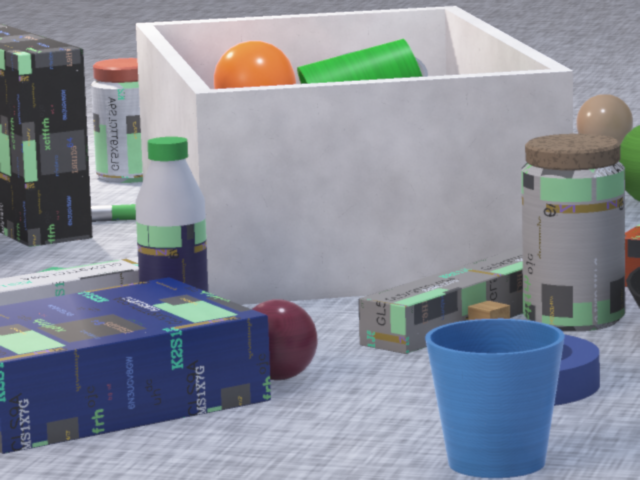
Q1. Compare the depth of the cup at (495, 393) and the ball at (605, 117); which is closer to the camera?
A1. the cup

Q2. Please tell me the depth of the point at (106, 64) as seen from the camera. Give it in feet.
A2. 8 ft

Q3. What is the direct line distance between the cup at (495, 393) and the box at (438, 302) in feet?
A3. 1 ft

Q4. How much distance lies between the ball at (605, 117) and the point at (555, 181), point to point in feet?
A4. 2 ft

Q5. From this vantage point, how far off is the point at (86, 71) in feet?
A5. 11 ft

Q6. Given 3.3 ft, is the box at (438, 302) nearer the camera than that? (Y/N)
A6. N

